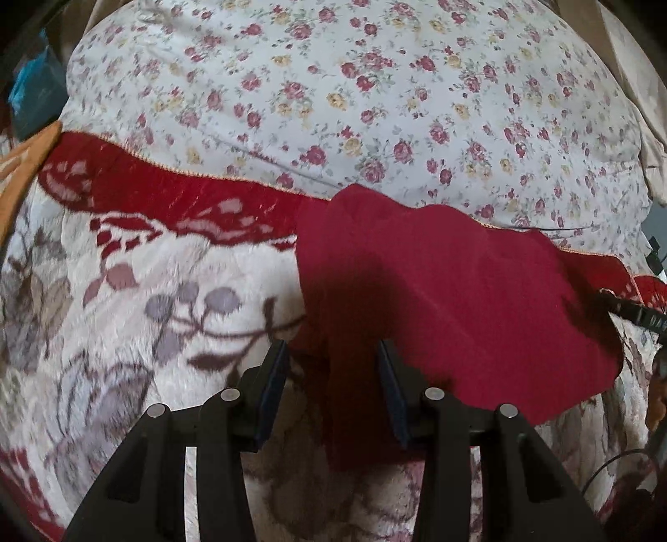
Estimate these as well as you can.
distance from camera to the plush blanket near (x=138, y=333)?
Depth: 0.138 m.

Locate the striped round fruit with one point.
I don't see any striped round fruit in this image.

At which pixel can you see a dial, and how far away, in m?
I don't see the dial anywhere in the frame.

Quick one: depth of the spot at (x=168, y=166)?
About 0.286 m from the camera.

What's the straight distance from the spot at (x=291, y=229) over to the spot at (x=272, y=67)?
Somewhere around 0.237 m.

